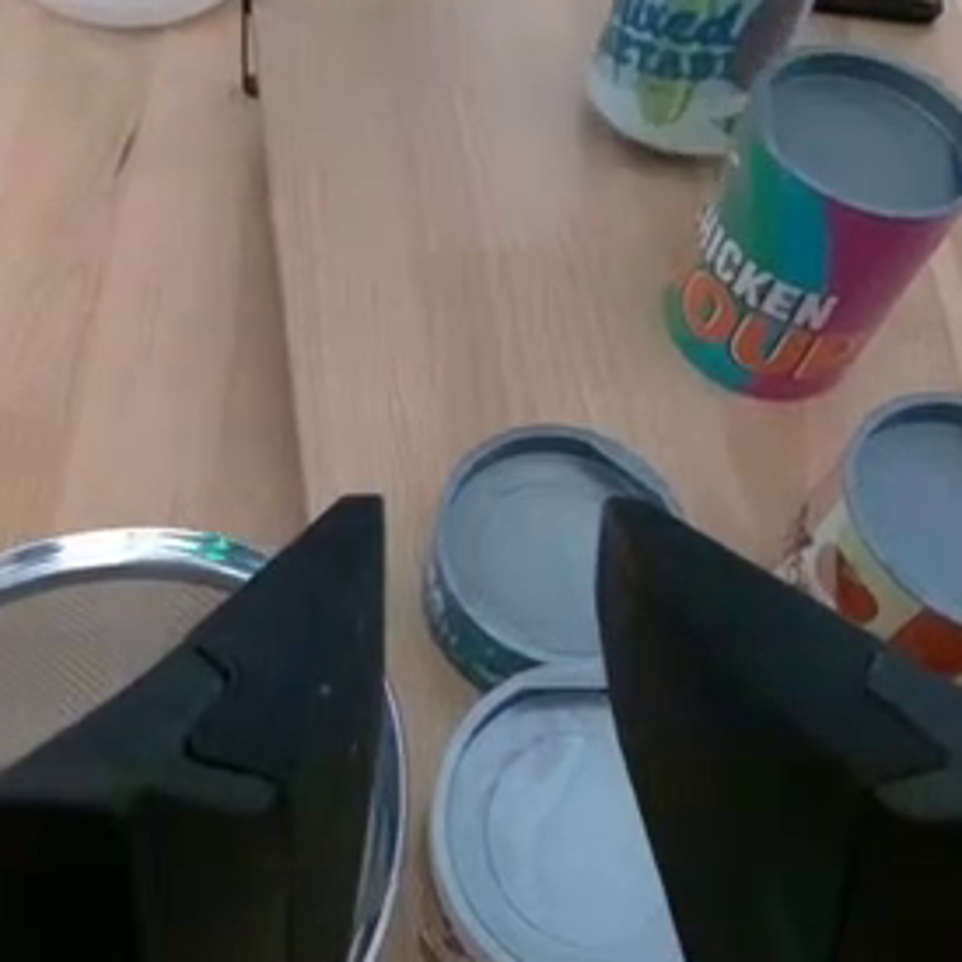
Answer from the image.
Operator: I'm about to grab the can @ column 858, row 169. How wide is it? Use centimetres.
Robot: Best guess: 6.0 centimetres.
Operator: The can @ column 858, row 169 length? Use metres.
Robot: I'd say 0.103 metres.
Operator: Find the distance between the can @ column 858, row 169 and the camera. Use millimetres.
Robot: 307 millimetres.
